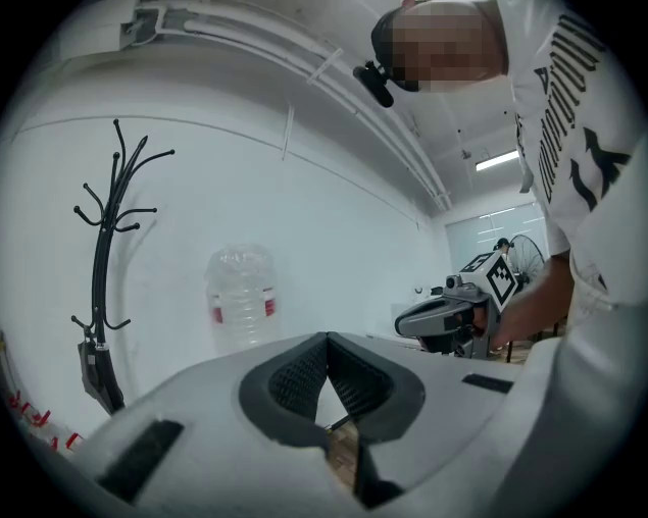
### Say which is more distant from the camera: the spot at <318, 265> or the spot at <275, 264>. Reply in plain English.
It's the spot at <318, 265>.

### How far back from the lens is the spot at <240, 222>? Reply in plain English.
It's roughly 76.7 cm from the lens.

### Quick one: depth of the spot at <431, 247>? Reply in plain English.
Roughly 289.2 cm from the viewpoint.

### Estimate how far the spot at <431, 247> lies from the spot at <275, 264> in the physical scene. Reply in plain English.
Just about 328.1 cm.

### Need depth of the spot at <416, 212> from the camera. Reply in plain English.
About 262.5 cm.

### What's the z-distance of the spot at <366, 196> from the camera? Reply in plain English.
The spot at <366, 196> sits about 159.5 cm away.

### Length of the straight line joining the spot at <318, 265> and the spot at <240, 222>? Reply in plain English.
Roughly 56.1 cm in a straight line.

